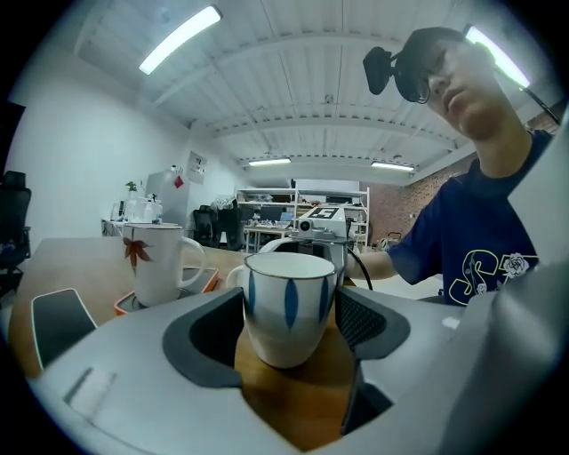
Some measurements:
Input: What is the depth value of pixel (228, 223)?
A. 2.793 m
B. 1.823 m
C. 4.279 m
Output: B
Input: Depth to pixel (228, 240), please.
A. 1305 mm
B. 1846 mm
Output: B
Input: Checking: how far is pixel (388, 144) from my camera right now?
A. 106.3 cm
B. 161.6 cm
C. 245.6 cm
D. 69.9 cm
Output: C
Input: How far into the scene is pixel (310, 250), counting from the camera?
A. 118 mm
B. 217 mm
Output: B
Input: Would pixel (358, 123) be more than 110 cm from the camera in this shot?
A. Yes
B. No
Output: A
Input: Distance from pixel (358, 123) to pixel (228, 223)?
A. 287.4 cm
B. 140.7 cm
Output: A
